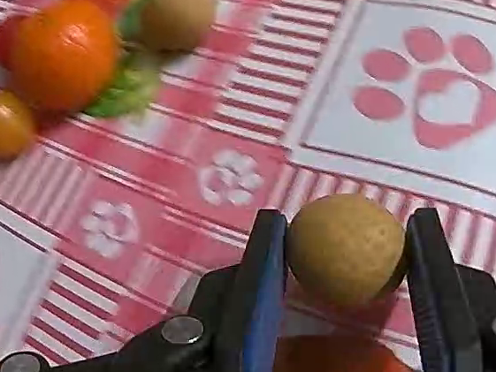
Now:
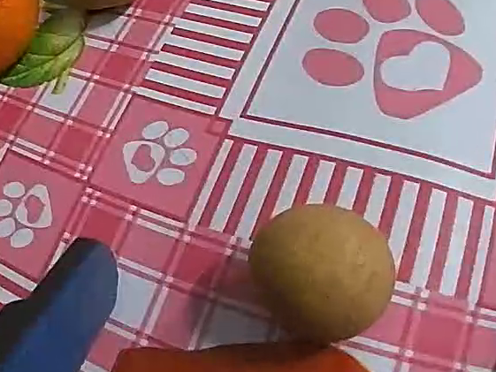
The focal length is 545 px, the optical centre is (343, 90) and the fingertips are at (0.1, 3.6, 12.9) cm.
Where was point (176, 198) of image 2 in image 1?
[244, 215]
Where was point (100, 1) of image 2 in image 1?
[174, 44]
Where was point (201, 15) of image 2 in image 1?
[262, 55]
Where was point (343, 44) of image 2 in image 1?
[387, 82]
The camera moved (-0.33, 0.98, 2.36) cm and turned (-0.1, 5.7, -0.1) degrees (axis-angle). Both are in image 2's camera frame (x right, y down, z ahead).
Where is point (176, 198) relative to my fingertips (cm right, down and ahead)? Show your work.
In image 1: (244, 215)
Lens distortion: small
Without the rotation = (244, 215) rotated by (0.1, -5.7, 0.1) degrees = (187, 217)
Shift in y = 217 − 198 = 19 px
Pixels from centre = 217 − 90 = 127 px
Depth = (focal length × move down − pixels from centre × move ahead) ÷ shift = (545 × 0.98 − 127 × 2.36) ÷ 19 = (534.1 − 299.72) ÷ 19 = 234.38 ÷ 19 = 12.3 cm
Right of the camera ≈ -4.0 cm
Down from the camera ≈ 2.5 cm
From the fingertips = (right, down, depth) − fingertips = (-4.0, 2.5, 12.3) − (0.1, 3.6, 12.9) = (-4.1, -1.1, -0.6) cm
If I closed now, would that point be between the fingertips? maybe
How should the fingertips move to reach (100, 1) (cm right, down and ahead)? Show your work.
In image 1: (174, 44)
Lens distortion: too large to triangulate
Depth ≈ 15.0 cm
Right of the camera ≈ -7.3 cm
Down from the camera ≈ -2.7 cm
From the fingertips = (right, down, depth) − fingertips = (-7.3, -2.7, 15.0) − (0.1, 3.6, 12.9) = (-7.4, -6.3, 2.1) cm
If I closed now, would that point be between the fingertips? no
